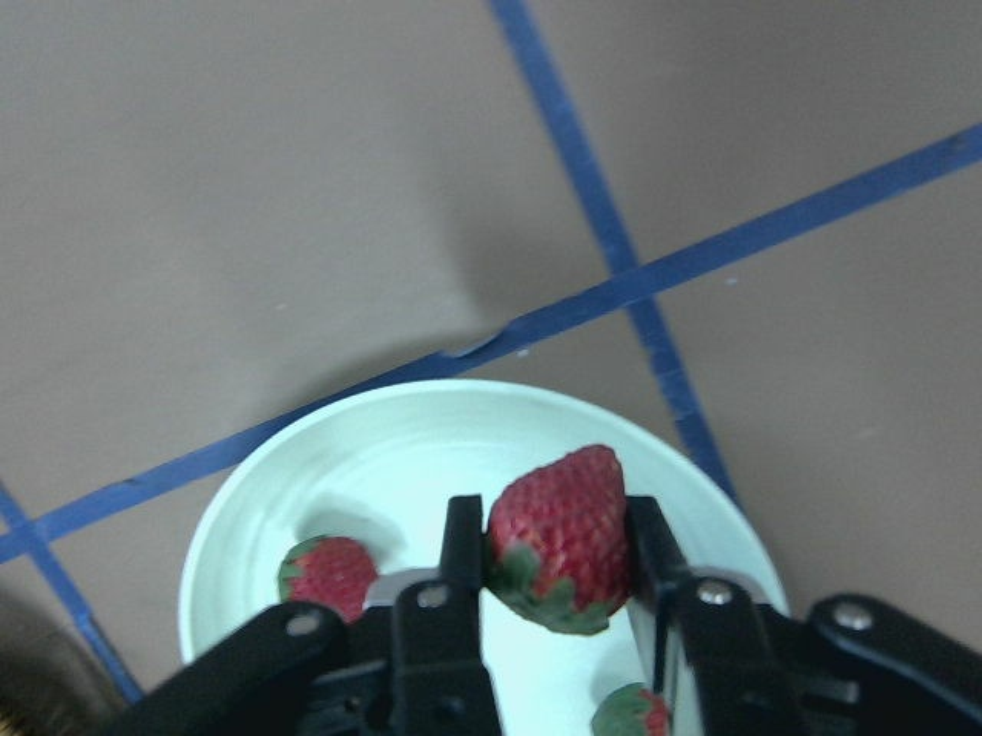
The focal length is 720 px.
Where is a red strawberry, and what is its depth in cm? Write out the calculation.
Location: (557, 540)
Opposite edges: (558, 460), (558, 630)
Apparent size = 630 - 460 = 170 px
True size: about 3.2 cm
Depth = focal length * true size / apparent size = 720 * 3.2 / 170 = 13.6 cm
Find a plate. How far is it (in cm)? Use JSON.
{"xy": [370, 466], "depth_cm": 23.3}
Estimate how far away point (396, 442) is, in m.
0.228
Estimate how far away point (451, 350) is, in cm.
22.8
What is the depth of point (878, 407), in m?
0.226
